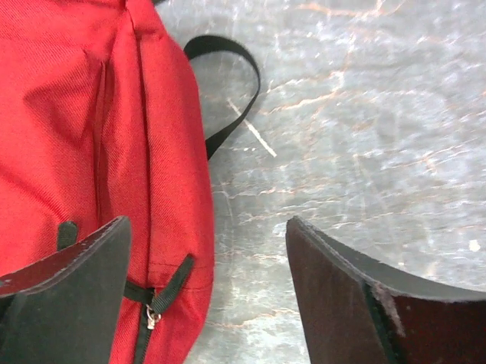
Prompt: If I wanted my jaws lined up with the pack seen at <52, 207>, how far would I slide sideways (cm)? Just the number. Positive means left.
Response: 9.2

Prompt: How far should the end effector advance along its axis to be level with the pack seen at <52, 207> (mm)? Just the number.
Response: 31

